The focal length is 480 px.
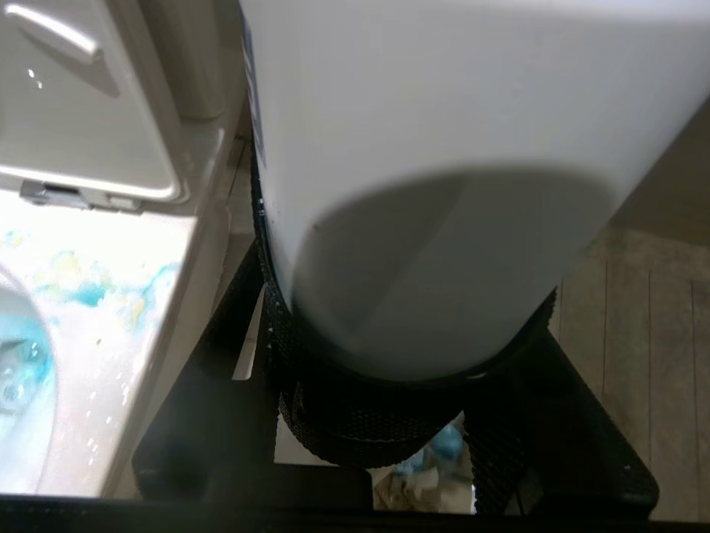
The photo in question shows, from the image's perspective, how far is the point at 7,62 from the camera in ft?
0.819

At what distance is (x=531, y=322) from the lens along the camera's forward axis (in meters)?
0.078

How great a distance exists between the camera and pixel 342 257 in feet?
0.198

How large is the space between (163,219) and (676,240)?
0.942m

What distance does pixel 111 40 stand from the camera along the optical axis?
0.233 m

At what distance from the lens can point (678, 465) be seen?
79.6cm

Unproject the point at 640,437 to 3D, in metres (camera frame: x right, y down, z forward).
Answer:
(0.469, 0.281, 0.807)

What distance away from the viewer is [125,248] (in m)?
0.384

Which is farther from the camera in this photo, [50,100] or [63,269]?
[63,269]

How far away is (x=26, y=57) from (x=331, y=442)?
0.274 metres

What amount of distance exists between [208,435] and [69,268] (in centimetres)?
37.3

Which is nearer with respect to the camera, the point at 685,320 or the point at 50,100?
the point at 50,100

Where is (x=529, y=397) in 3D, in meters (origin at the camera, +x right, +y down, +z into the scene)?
(0.028, 0.021, 0.077)

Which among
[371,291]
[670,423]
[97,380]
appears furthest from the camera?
[670,423]

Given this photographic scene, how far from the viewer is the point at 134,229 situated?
0.388 meters

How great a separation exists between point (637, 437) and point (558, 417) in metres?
0.891

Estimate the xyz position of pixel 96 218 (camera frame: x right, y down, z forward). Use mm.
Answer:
(-218, -40, 386)

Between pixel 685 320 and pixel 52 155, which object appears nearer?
pixel 52 155

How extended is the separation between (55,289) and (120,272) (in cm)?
5.2

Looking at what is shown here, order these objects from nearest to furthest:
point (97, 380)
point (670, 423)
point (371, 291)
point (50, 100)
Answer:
point (371, 291) < point (50, 100) < point (97, 380) < point (670, 423)

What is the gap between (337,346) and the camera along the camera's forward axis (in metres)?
0.074

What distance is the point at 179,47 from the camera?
0.940ft

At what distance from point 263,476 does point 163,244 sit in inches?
14.22
